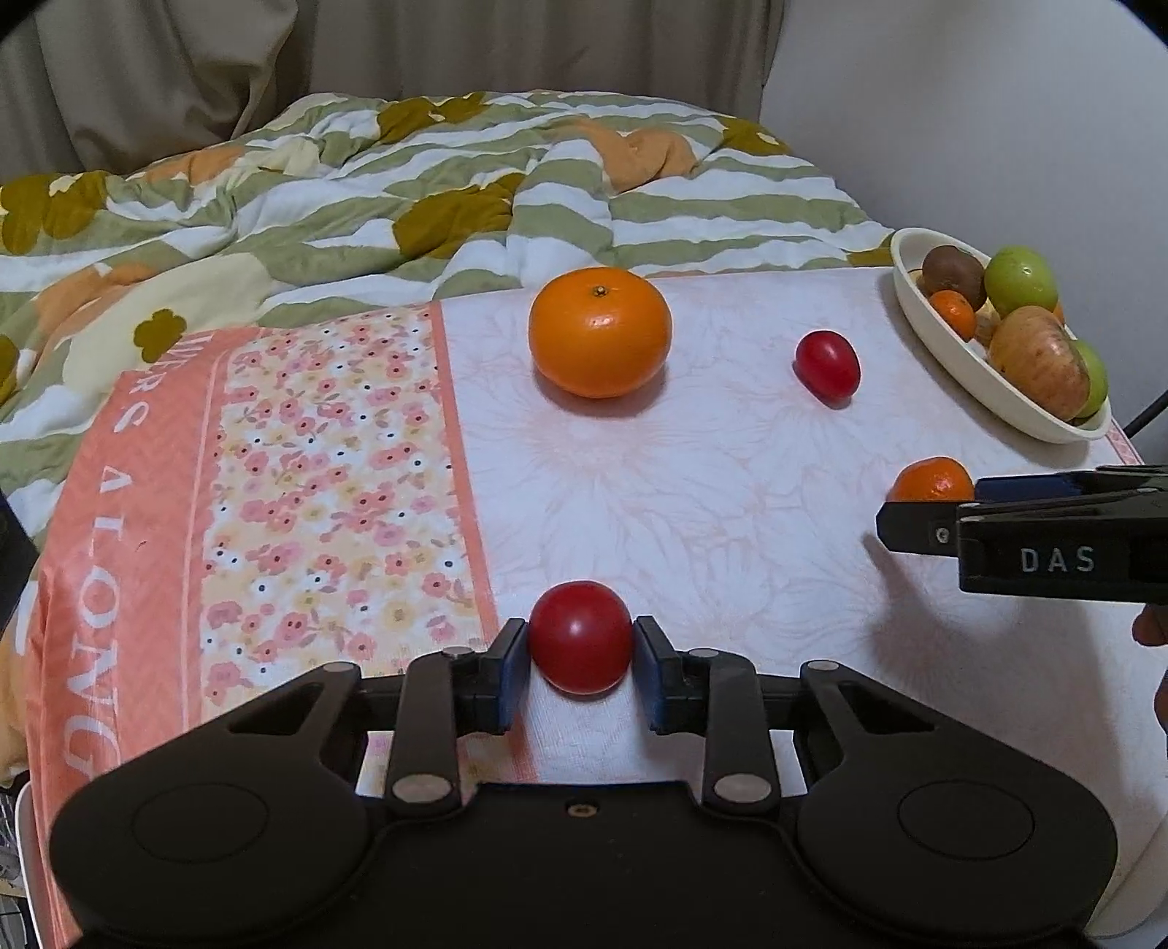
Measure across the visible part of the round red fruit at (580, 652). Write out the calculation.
Real size: about 3.4 cm
Edges: (580, 581), (580, 698)
Apparent size = 698 - 581 = 117 px
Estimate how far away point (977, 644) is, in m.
0.180
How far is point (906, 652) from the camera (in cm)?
17.7
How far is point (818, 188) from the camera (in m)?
0.748
